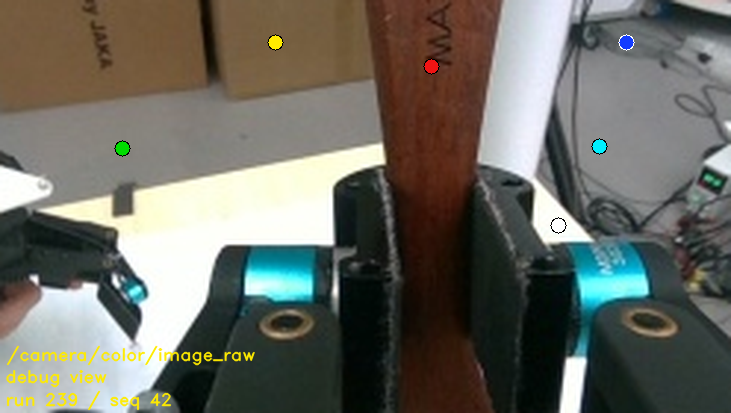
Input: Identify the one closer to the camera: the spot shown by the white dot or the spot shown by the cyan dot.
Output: I'd say the spot shown by the white dot.
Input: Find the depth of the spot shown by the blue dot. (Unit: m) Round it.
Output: It's about 2.3 m away.
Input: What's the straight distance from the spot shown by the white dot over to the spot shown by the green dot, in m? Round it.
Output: Estimated: 1.4 m.
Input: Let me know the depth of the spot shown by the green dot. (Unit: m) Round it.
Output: Maybe 1.7 m.
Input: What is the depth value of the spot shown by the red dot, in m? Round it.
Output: It's roughly 0.1 m from the lens.
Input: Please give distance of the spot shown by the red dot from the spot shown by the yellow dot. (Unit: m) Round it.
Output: Best guess: 1.8 m.
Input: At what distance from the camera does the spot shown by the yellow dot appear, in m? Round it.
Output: The camera is 1.8 m from the spot shown by the yellow dot.
